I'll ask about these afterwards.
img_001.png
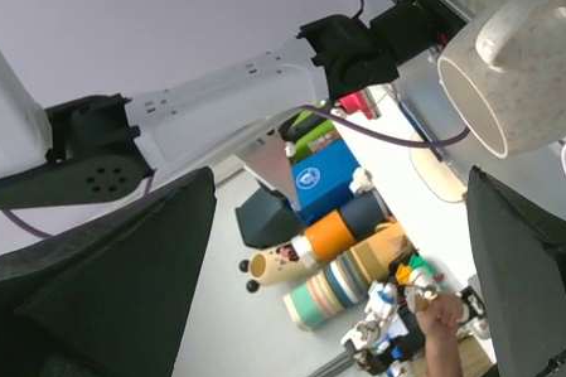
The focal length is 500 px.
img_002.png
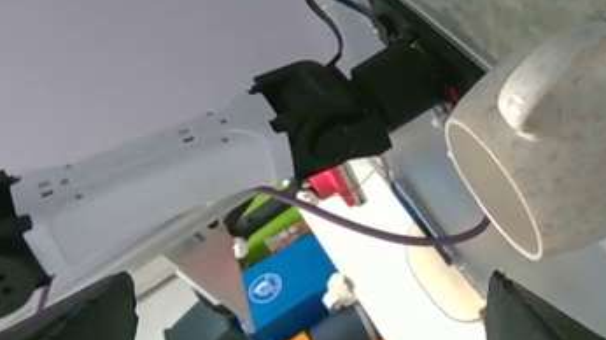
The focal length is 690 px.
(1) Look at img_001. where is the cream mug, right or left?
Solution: Right
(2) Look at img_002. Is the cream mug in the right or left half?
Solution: Right
